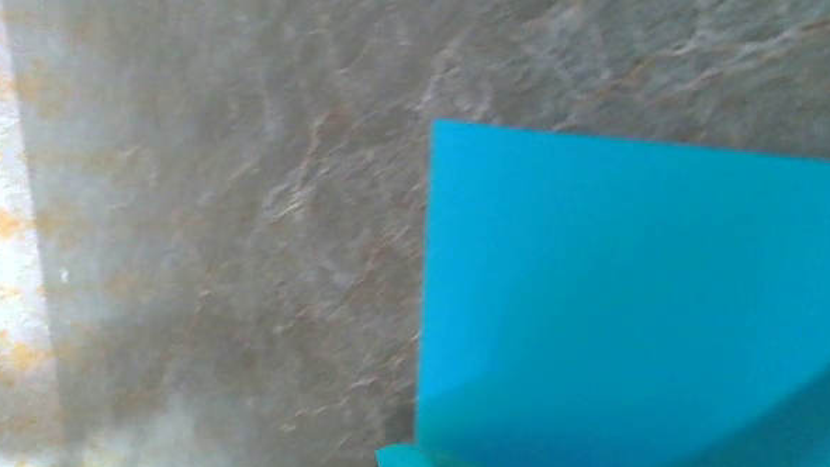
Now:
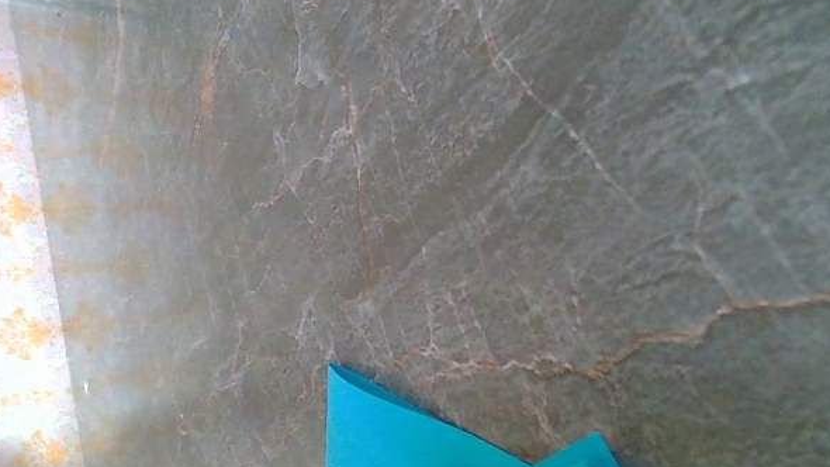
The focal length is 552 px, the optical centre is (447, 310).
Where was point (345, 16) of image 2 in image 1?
out of view
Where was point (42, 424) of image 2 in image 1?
[7, 323]
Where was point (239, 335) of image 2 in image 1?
[314, 137]
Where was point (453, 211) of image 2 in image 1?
out of view
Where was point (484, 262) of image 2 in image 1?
out of view
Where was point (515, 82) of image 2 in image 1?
out of view
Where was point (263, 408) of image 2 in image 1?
[343, 224]
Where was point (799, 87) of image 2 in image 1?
out of view
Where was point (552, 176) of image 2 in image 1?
out of view
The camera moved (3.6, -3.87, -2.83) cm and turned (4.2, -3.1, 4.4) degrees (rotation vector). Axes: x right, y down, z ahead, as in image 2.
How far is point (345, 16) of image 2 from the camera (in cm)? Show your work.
Match in image 1: out of view, so can't triangulate
Estimated depth ≈ 10.5 cm
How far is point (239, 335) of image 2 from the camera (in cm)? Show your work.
Match in image 1: (314, 137)
Lens distortion: small
With the camera's turn undone = (314, 137) rotated by (-4.2, 3.1, -4.4) degrees = (337, 191)
Parallax in y = 191 - 335 = -144 px
Pixels from centre = 191 - 310 = -119 px
Depth = (focal length · move down - pixels from centre · move ahead) / parallax = (552 · (-3.87) - (-119) · (-2.83)) / (-144) = (-2136.24 - 336.77) / (-144) = -2473.01 / (-144) = 17.2 cm
